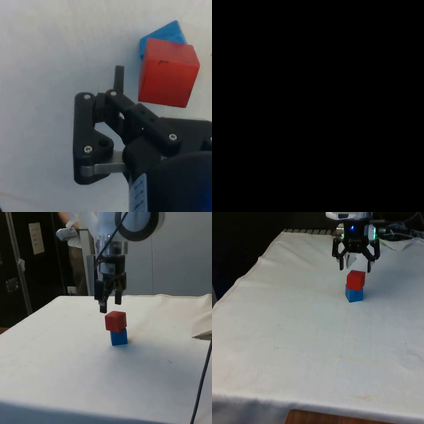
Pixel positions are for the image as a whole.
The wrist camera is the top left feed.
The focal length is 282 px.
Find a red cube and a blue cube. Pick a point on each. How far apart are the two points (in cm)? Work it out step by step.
Red cube: pixel (166, 71), depth ≈ 25.1 cm
Blue cube: pixel (163, 37), depth ≈ 31.1 cm
Difference across the image ≈ 4.8 cm
Depth difference = 31.1 − 25.1 = 6.0 cm
Straight-line distance = √(difference across the image² + depth difference²) = √(4.8² + 6.0²) = 7.7 cm
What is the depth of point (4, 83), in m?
0.39
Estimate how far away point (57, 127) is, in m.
0.43
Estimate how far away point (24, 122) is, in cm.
42.5
